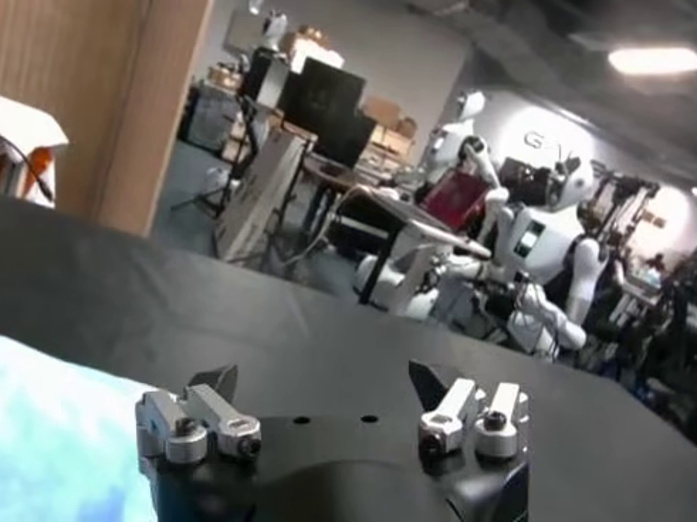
How far is the spot at <295, 102> from where the picture was taken, in m? I'd say 2.26 m.
Tell me the distance from the viewpoint to the spot at <4, 87>. Give it in m. I'd estimate 1.43 m.
distance from camera to the spot at <288, 166>, in m? That's 2.46 m.
